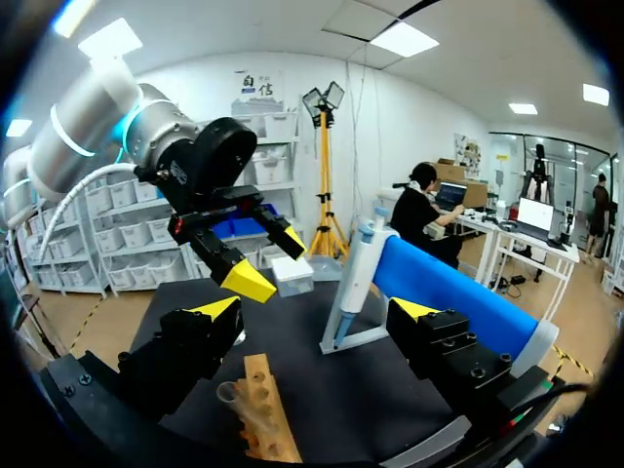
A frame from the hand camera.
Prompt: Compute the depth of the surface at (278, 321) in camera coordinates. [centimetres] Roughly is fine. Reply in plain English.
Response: Relative to the camera, the surface at (278, 321) sits at a depth of 46cm.

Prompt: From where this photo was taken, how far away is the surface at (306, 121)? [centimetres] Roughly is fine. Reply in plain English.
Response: The depth of the surface at (306, 121) is 215cm.

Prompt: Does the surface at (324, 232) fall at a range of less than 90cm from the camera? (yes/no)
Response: no

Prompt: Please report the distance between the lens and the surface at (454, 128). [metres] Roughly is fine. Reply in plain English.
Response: The depth of the surface at (454, 128) is 3.06m.

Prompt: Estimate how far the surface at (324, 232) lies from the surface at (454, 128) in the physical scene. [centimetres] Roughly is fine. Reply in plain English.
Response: A straight line from the surface at (454, 128) to the surface at (324, 232) would be 358cm long.

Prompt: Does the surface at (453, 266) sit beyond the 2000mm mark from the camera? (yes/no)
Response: no

